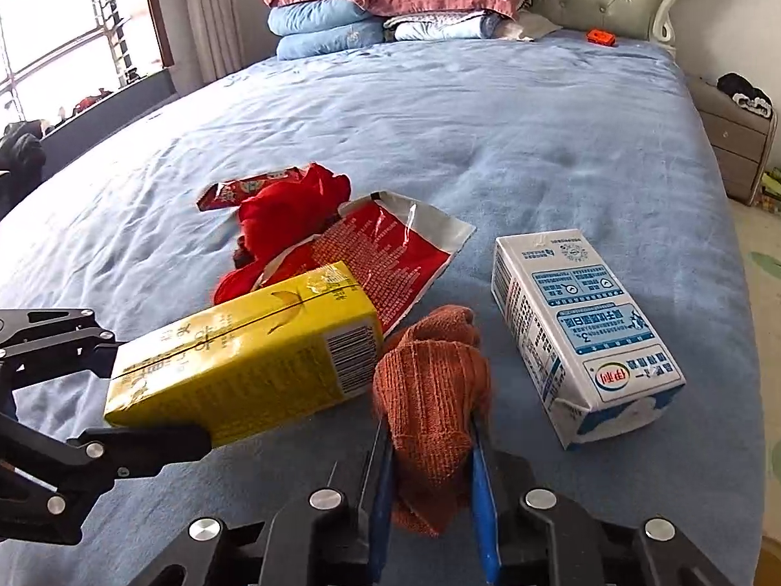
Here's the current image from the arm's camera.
| width of the orange knitted sock located at column 436, row 403 | 2.9 centimetres. |
| front-most of the red snack bag located at column 390, row 267, the orange knitted sock located at column 436, row 403 | The orange knitted sock. |
| the nightstand located at column 739, row 144 distance from the orange knitted sock located at column 436, row 403 | 173.3 centimetres. |
